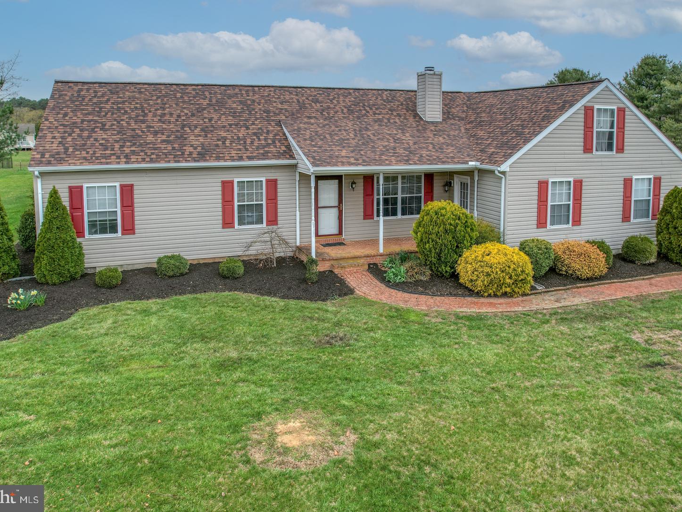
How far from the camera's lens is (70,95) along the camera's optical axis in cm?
1737

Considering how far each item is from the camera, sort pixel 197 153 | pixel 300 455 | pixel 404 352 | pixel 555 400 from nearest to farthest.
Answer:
pixel 300 455 < pixel 555 400 < pixel 404 352 < pixel 197 153

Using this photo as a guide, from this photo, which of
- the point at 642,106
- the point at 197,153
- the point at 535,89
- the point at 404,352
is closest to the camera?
the point at 404,352

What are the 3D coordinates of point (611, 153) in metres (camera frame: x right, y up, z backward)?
(8.10, 3.08, -17.51)

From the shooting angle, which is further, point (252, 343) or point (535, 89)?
point (535, 89)

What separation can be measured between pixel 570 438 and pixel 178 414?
5.41 m

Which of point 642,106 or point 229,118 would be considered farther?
point 642,106

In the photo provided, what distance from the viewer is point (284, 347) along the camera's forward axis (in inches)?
431

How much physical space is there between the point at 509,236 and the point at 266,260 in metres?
6.97

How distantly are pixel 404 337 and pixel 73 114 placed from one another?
1174 centimetres

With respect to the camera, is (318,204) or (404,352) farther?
(318,204)

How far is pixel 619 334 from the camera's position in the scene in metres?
11.8

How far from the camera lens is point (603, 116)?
678 inches

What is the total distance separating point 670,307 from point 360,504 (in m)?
10.3

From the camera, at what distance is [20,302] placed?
1275cm

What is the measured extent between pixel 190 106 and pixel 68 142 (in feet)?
12.9

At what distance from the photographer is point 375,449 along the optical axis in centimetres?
749

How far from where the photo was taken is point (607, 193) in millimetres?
17744

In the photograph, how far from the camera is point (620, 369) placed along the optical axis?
10.1 m

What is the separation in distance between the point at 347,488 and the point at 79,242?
1136 cm

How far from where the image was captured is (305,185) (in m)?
17.8

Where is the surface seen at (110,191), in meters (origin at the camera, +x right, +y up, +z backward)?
(-6.19, 1.74, -15.79)

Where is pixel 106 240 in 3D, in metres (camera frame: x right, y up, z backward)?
(-6.32, 0.42, -15.85)
